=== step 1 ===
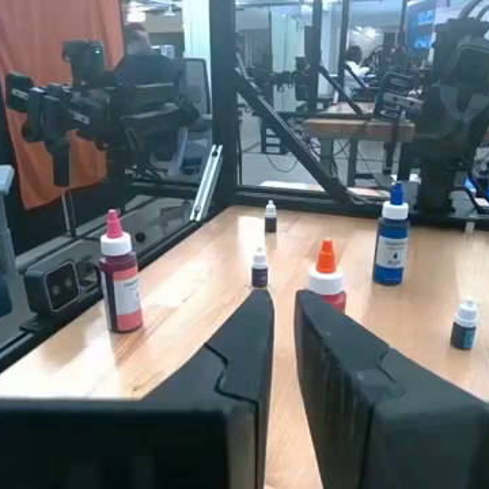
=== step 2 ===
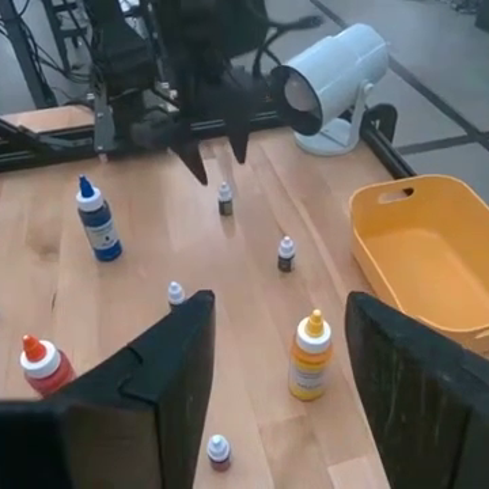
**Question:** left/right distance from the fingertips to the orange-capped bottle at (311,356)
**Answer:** It's 44 mm right.

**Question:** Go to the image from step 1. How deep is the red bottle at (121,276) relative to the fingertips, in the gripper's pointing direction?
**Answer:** Around 274 mm forward.

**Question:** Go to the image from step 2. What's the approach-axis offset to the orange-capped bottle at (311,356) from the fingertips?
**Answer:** 208 mm.

